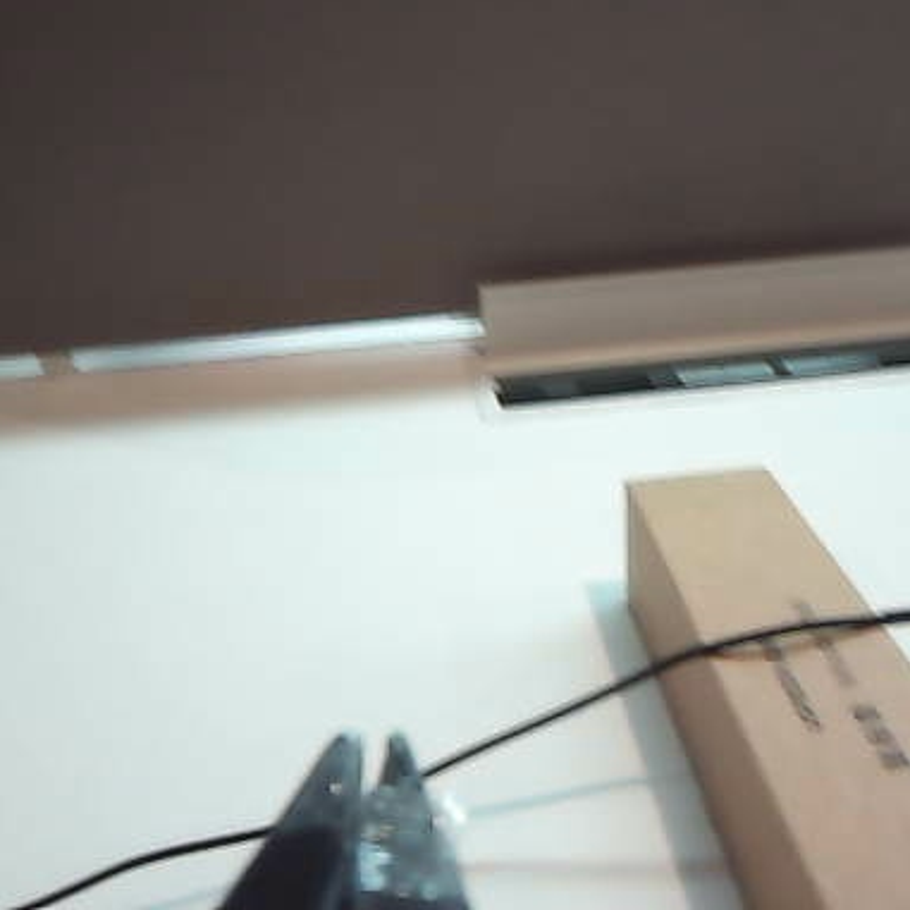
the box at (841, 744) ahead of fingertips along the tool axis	16.7 cm
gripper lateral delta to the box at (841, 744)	right: 11.9 cm
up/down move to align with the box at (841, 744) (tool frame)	down: 18.9 cm
